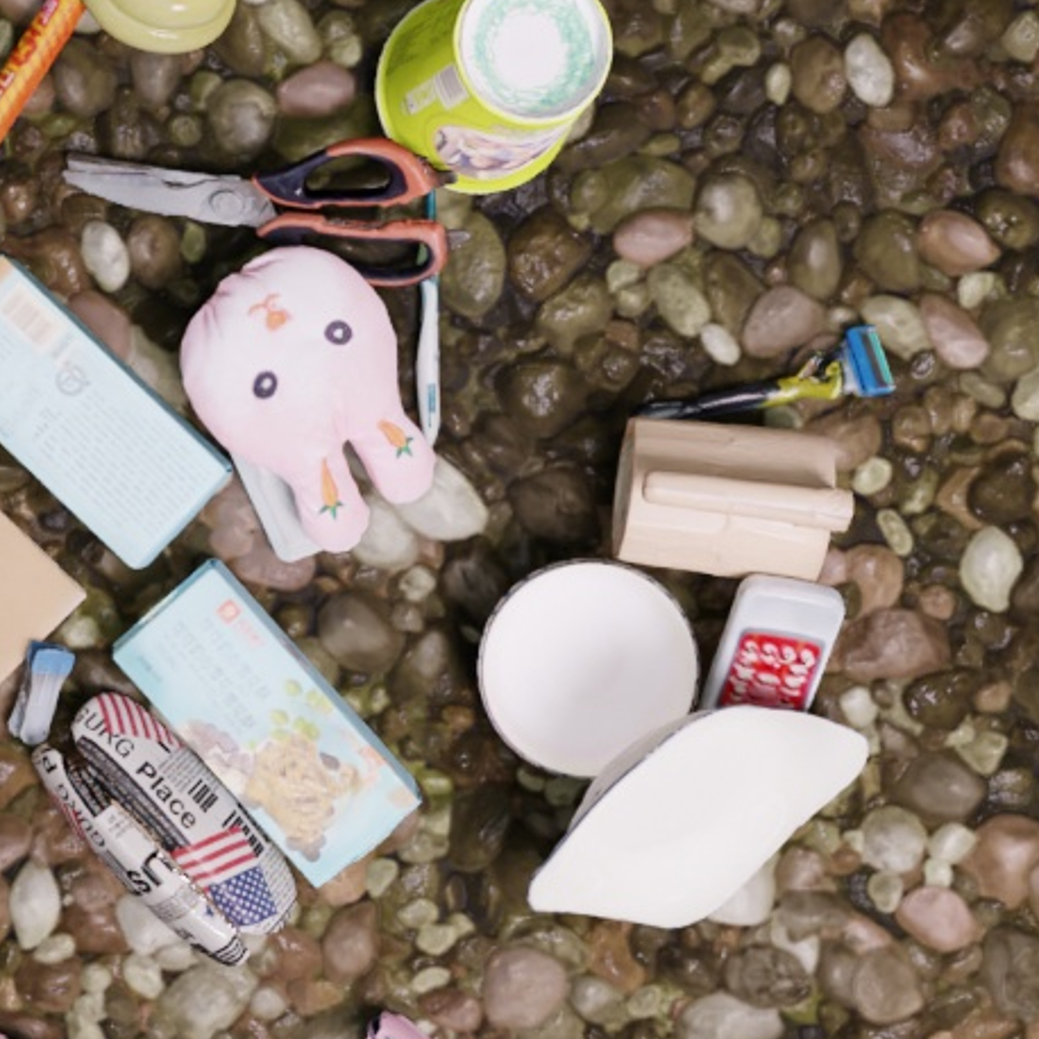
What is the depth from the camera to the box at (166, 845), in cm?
113.9
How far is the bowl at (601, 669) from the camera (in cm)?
112.1
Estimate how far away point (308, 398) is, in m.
1.08
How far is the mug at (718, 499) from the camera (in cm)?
108.7
